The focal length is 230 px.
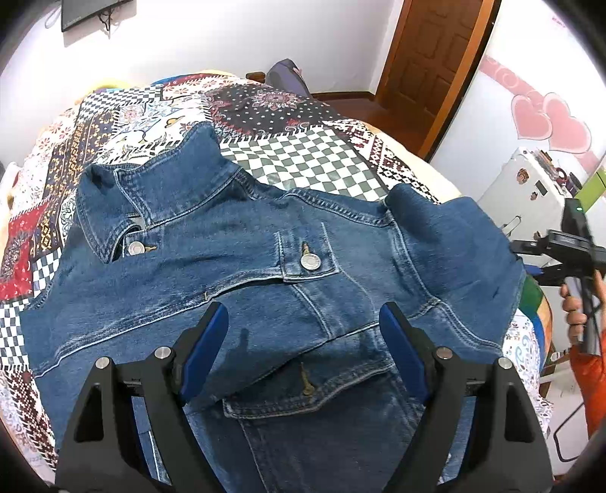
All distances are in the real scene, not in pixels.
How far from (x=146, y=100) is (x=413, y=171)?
0.58 m

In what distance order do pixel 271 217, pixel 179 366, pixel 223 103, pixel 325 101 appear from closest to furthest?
1. pixel 179 366
2. pixel 271 217
3. pixel 223 103
4. pixel 325 101

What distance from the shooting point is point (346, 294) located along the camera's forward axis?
183mm

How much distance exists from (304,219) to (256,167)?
0.10 meters

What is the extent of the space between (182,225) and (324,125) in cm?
28.0

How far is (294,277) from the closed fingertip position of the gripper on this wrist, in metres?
0.06

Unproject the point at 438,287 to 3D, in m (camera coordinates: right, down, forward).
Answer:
(0.122, 0.040, 0.183)

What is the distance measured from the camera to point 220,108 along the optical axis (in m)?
0.34

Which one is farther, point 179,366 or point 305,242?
point 305,242

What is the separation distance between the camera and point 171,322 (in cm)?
16.2

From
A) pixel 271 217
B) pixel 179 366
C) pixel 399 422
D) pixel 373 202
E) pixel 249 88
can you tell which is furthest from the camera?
pixel 249 88

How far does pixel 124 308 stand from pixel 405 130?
2.05 metres

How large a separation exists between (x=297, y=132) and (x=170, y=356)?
1.161 feet

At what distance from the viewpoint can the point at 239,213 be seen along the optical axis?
22.2cm

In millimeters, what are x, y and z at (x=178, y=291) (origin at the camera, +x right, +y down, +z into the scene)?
(-107, 41, 175)

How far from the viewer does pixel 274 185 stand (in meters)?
0.27

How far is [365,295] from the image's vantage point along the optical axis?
18.4 centimetres

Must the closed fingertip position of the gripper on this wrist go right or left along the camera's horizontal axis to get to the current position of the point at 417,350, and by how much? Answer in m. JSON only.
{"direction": "right", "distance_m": 0.042}

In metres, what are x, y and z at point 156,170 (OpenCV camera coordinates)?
(-0.155, -0.077, 0.201)

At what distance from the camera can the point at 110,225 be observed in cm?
16.7

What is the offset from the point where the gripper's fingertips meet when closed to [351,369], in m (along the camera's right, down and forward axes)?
(0.032, 0.050, 0.007)

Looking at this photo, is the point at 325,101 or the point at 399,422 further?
the point at 325,101

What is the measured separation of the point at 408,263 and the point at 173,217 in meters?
0.23

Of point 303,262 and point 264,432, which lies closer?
point 264,432

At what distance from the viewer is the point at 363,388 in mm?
135

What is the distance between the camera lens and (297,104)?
0.39 meters

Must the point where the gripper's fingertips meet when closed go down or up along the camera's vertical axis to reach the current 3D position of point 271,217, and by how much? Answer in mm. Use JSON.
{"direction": "up", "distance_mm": 61}
